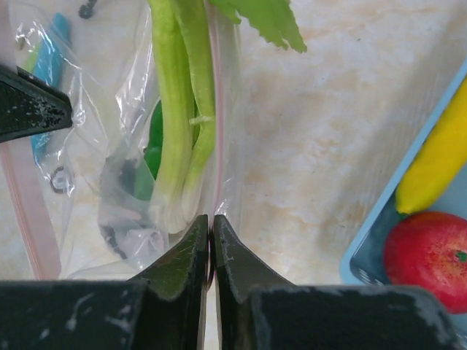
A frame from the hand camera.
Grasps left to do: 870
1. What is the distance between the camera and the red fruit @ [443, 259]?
21.8 centimetres
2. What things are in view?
Plastic bag, green stalks, green leaf, red round fruit, yellow item, blue tray, black gripper
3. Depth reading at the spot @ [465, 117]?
25.8 centimetres
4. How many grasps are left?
870 grasps
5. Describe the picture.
A black gripper is over a clear plastic bag holding green stalks, beside a blue tray with a red round fruit and a yellow item on a pale surface.
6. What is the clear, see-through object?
It is a clear plastic bag with green stalks inside.
